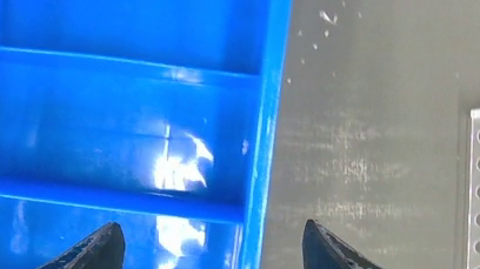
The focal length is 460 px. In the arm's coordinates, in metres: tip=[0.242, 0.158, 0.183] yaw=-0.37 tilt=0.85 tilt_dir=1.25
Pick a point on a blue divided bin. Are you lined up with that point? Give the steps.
Blue divided bin: at (95, 31)
Where the gripper would land if lowered vertically: (227, 194)
Error right in the picture ~ -0.091 m
Error up in the picture ~ 0.111 m
Picture right, in the arm's axes = (cos(yaw), sin(yaw)) = (cos(-0.37), sin(-0.37)) = (0.932, -0.362)
Picture up, in the arm's axes = (-sin(yaw), cos(yaw)) = (0.362, 0.932)
Move = error right * picture right + error up * picture up = -0.091 * (0.932, -0.362) + 0.111 * (0.362, 0.932) = (-0.045, 0.136) m
Target = tip + move = (0.242, 0.158) + (-0.045, 0.136) = (0.197, 0.294) m
Distance to move = sqrt((-0.045)**2 + 0.136**2) = 0.143 m
Lined up (within 0.02 m)? 0.143 >= 0.02, so no
